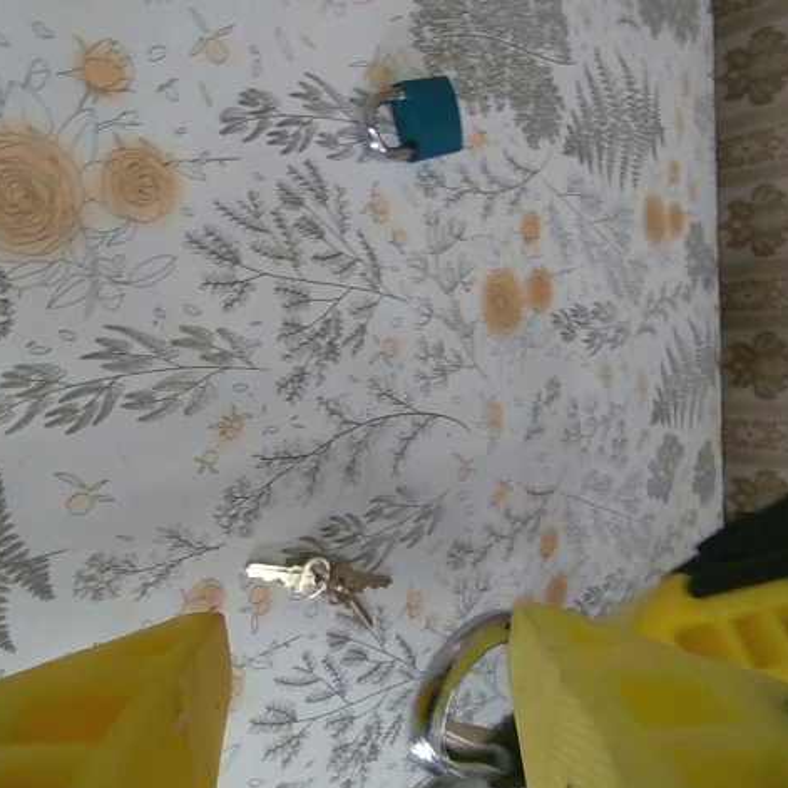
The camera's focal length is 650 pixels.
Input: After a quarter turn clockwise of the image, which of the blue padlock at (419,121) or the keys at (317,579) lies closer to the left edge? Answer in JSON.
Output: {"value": "the keys"}
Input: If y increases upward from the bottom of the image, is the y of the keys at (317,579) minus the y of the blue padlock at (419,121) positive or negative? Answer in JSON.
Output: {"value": "negative"}
